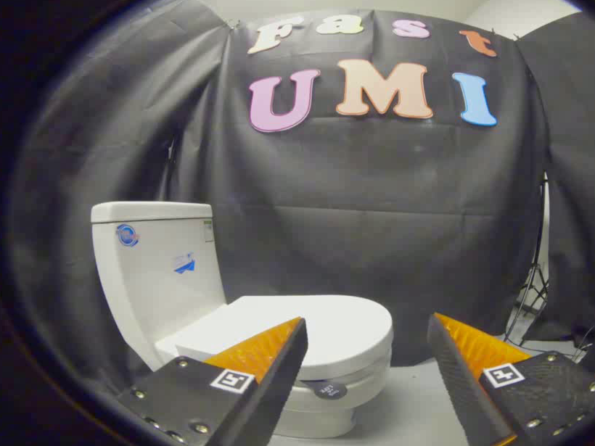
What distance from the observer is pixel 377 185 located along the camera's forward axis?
0.76m

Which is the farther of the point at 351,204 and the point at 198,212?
the point at 351,204

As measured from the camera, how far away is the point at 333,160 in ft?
2.67

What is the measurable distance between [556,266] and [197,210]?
1393 millimetres

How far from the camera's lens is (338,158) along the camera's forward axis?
808 mm

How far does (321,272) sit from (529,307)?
1113 mm

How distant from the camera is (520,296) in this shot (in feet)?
2.24

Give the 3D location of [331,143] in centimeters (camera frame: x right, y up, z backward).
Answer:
(10.7, 33.2, -81.6)

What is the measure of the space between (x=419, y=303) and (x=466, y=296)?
0.20 meters

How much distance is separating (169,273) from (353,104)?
0.85m

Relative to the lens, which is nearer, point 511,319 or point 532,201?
point 532,201

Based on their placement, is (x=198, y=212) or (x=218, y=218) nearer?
(x=198, y=212)

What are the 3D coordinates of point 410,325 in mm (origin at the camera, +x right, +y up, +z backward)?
(392, -445, -731)

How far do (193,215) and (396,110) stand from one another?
786mm

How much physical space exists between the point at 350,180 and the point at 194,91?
2.875 feet

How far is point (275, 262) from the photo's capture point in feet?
2.87

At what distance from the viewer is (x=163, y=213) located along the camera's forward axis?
0.49 meters

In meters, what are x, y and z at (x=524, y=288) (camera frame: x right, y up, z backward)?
(1.036, -0.368, -0.692)

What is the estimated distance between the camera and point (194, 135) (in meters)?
0.91

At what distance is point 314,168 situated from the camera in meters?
0.83

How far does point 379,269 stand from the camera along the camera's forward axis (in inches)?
29.71
